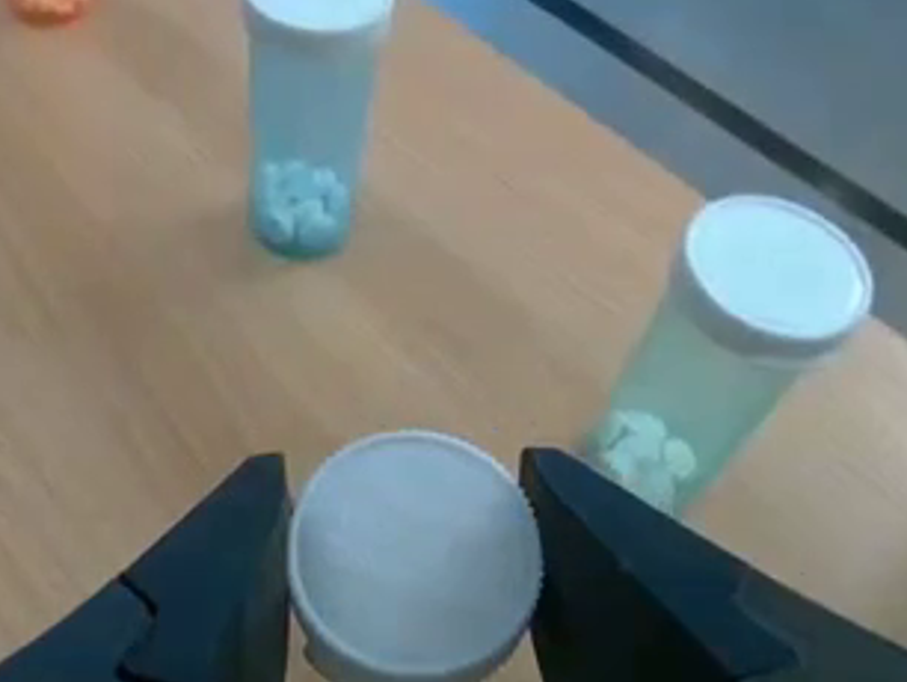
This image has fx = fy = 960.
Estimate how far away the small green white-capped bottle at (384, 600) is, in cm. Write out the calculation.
Actual span: about 2.3 cm
Edge pixels: (298, 618), (539, 570)
Apparent span = sqrt((539 - 298)^2 + (618 - 570)^2) = 246 px
Distance = focal length * actual span / apparent span = 960 * 2.3 / 246 = 9.0 cm
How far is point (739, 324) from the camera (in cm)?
12.5
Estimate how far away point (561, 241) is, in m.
0.217
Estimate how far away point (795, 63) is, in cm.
189.6
